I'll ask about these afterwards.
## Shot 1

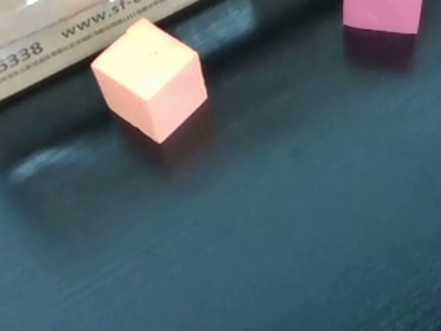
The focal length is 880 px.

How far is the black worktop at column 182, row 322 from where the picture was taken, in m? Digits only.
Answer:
0.385
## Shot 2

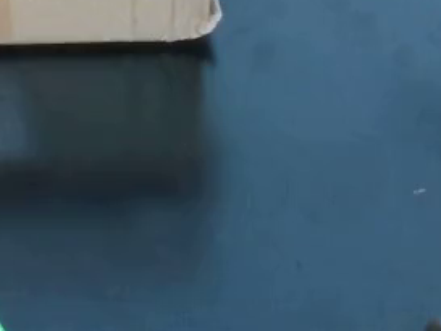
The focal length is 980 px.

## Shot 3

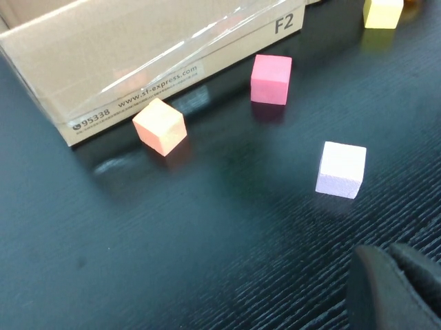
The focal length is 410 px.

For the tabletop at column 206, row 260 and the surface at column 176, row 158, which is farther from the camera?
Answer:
surface at column 176, row 158
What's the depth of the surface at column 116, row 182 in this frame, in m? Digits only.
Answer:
0.423
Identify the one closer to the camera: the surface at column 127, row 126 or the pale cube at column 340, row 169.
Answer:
pale cube at column 340, row 169
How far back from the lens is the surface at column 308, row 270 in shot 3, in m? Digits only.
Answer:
0.359
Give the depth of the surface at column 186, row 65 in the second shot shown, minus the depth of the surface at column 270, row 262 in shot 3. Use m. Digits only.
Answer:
0.122
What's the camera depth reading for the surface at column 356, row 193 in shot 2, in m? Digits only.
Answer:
0.434
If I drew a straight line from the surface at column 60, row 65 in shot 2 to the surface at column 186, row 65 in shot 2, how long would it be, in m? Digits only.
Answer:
0.063
